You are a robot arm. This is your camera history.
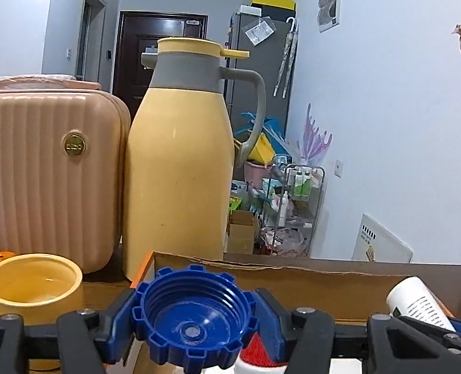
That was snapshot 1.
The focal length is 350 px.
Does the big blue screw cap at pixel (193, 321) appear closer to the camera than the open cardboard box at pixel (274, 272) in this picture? yep
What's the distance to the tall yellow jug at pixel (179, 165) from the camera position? 39 centimeters
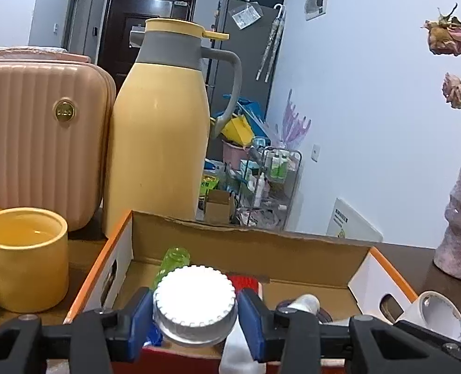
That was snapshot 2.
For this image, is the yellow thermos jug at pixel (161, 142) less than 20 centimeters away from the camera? nope
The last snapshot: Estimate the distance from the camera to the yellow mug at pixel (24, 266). 27 centimeters
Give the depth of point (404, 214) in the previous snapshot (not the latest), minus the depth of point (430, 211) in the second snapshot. 24 centimeters
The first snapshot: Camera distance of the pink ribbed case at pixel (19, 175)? 36 centimeters
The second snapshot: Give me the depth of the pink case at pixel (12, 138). 38 centimeters
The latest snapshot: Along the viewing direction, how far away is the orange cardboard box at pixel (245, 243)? 43 centimeters
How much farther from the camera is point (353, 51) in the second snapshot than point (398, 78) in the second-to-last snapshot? 28 centimeters
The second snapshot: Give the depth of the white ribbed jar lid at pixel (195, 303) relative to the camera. 14 centimeters
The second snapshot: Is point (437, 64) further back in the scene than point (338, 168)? nope
